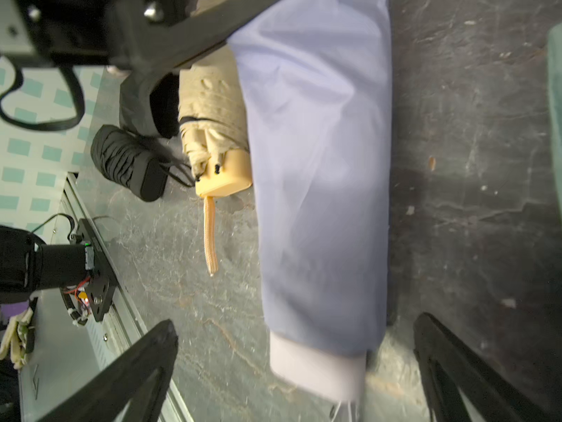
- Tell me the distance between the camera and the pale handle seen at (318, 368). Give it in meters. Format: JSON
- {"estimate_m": 0.120}
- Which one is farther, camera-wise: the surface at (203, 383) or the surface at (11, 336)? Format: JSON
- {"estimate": "surface at (11, 336)"}
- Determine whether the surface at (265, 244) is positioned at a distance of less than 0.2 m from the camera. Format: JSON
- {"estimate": true}
